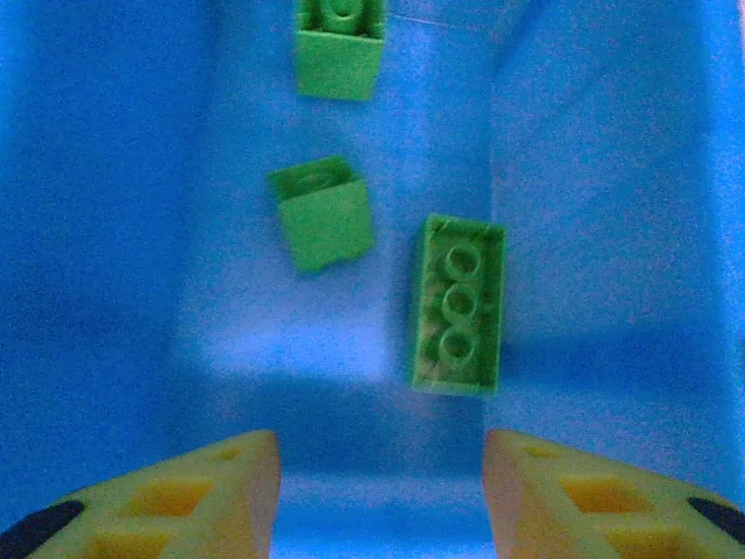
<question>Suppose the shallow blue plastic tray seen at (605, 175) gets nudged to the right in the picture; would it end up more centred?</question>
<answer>no</answer>
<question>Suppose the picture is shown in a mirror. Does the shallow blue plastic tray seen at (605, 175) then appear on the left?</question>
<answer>yes</answer>
